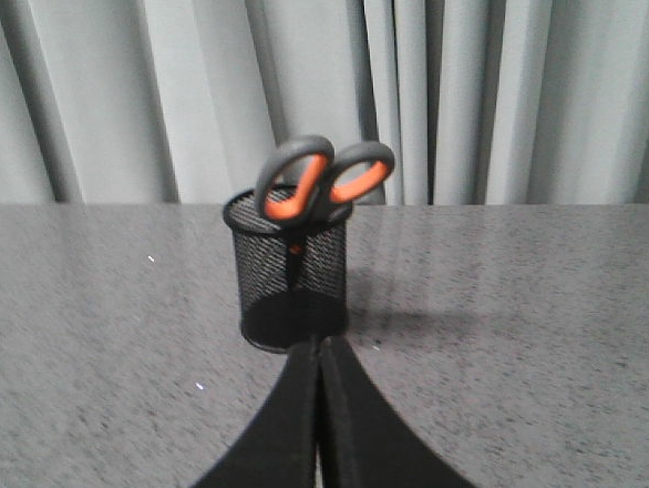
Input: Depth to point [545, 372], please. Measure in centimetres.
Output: 34.9 centimetres
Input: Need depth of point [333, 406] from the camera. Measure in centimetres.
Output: 8.6 centimetres
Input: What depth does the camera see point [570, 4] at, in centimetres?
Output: 53.8 centimetres
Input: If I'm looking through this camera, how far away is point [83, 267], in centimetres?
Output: 49.7 centimetres
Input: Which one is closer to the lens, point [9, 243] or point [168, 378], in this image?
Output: point [168, 378]
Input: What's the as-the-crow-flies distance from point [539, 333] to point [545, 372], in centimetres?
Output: 4.2 centimetres
